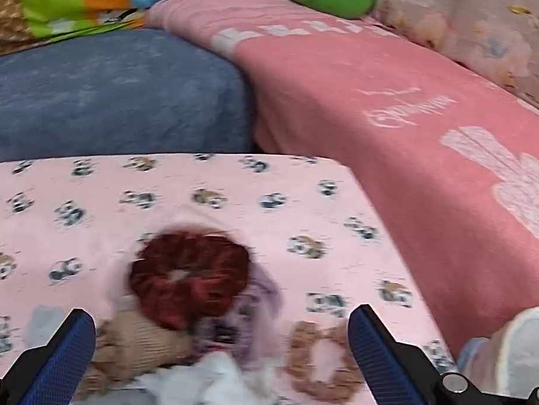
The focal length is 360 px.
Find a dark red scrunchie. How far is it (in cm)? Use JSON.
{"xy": [186, 276], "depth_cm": 23.6}
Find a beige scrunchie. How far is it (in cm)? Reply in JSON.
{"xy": [346, 380], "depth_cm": 24.2}
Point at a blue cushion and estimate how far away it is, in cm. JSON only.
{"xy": [120, 92], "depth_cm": 60.1}
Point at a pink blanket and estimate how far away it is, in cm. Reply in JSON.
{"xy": [503, 217], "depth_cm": 35.6}
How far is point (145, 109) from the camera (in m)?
0.61
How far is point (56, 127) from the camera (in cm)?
52.1
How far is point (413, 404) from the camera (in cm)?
6.6
